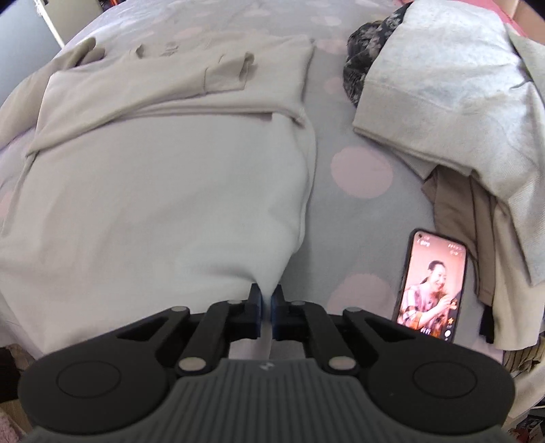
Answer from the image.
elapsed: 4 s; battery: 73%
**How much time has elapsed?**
4 seconds

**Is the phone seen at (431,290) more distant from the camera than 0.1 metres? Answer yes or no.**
yes

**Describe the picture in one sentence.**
A light grey garment is spread on a grey surface with pale pink dots, with a phone and more fabric to the right and a black gripper at the bottom.

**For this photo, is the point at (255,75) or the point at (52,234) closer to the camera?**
the point at (52,234)

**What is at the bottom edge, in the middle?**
It is a black two-sided gripper.

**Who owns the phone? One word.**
Unknown

